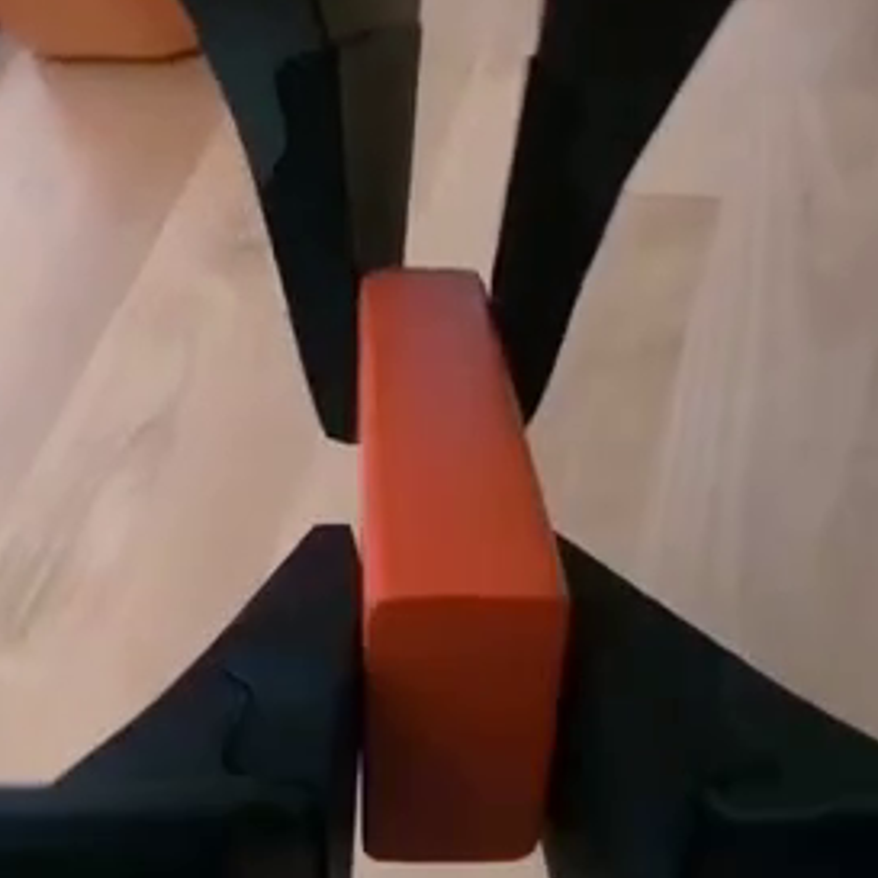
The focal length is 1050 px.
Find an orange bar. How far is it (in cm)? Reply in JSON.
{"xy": [464, 628], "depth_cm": 7.8}
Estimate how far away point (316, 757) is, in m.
0.063
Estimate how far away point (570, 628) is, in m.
0.080
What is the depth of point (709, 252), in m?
0.293
